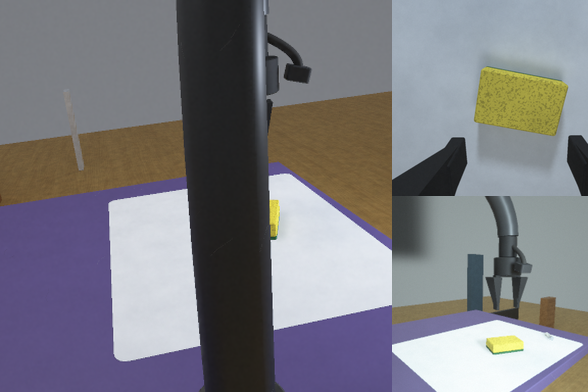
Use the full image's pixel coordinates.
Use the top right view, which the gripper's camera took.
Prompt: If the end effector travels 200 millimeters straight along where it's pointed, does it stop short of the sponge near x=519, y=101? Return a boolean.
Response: false

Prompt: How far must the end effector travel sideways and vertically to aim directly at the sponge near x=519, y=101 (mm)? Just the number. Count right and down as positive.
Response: 4, -4

